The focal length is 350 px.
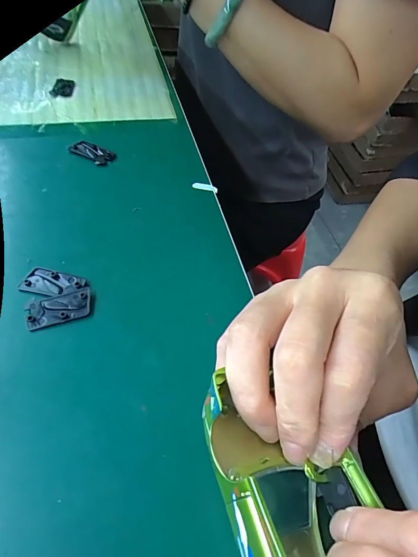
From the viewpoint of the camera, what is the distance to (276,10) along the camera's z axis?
12.36 inches

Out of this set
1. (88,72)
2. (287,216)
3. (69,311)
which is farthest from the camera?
(287,216)

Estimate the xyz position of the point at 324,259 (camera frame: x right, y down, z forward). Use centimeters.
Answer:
(40.6, -6.6, 123.2)

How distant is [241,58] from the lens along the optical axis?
1.090 ft

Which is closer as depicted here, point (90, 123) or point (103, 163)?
point (103, 163)

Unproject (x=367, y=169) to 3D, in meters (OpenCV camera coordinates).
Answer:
(0.582, -0.400, 1.280)

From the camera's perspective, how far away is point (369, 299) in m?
0.14

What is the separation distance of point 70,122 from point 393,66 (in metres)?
0.29

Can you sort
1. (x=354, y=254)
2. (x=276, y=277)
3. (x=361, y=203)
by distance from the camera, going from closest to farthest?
(x=354, y=254) → (x=276, y=277) → (x=361, y=203)

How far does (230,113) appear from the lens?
46.1 cm

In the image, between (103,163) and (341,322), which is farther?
(103,163)

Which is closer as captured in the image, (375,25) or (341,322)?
(341,322)

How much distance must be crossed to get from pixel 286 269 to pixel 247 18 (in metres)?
0.50

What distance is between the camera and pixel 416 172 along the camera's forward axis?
0.971 ft

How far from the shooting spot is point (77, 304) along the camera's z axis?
0.633 feet

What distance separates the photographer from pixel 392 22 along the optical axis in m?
0.28

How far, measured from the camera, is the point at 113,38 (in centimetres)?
40.6

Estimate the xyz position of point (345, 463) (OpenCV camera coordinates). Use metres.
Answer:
(0.054, 0.074, 0.139)

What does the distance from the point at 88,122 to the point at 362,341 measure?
0.933 ft

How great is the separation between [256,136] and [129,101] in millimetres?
198

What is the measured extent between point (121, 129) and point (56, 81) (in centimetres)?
9.8

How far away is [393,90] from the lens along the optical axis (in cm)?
33.5

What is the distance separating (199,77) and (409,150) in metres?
1.09
